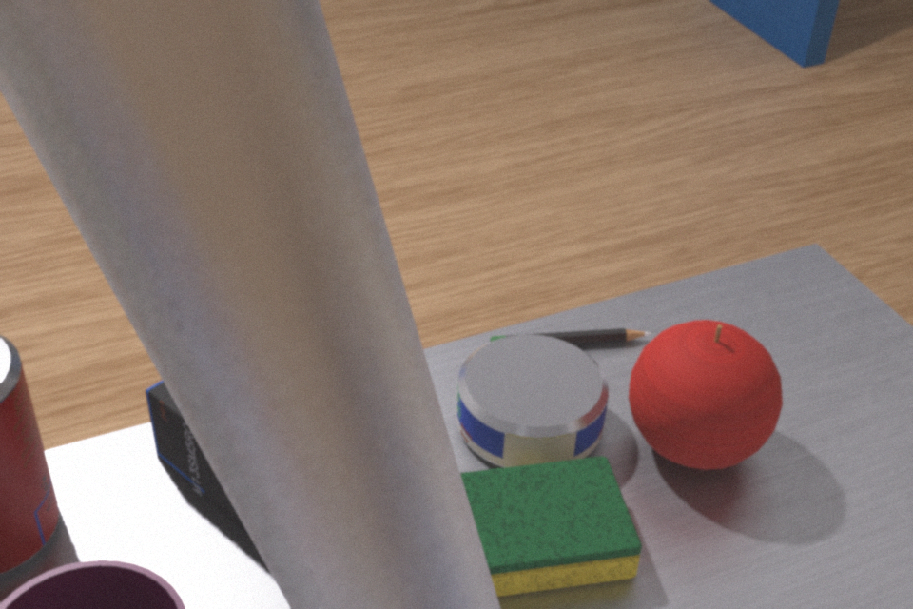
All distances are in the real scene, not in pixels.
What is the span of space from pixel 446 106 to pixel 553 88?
0.245m

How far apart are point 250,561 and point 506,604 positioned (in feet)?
0.431

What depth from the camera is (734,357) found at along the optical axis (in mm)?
626

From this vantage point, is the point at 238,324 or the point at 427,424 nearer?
the point at 238,324

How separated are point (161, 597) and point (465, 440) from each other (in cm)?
23.1

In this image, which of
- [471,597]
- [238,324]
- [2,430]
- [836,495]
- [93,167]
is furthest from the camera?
[836,495]

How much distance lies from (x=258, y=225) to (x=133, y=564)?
0.331 m

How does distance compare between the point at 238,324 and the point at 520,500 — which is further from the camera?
the point at 520,500

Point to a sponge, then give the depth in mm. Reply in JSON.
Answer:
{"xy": [553, 524], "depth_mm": 599}

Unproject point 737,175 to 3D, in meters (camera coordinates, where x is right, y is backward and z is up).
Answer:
(0.543, -2.300, 0.249)

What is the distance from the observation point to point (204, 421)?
22.3 cm

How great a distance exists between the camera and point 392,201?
2192 mm

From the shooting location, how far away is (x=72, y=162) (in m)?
0.176

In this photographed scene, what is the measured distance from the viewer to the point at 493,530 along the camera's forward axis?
0.594m

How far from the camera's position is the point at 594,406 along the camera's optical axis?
2.140ft

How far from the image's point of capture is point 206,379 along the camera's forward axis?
21.0 cm

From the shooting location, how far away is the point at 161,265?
18.7 cm

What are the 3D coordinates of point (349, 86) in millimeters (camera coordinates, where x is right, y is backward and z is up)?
(-227, -2529, 463)
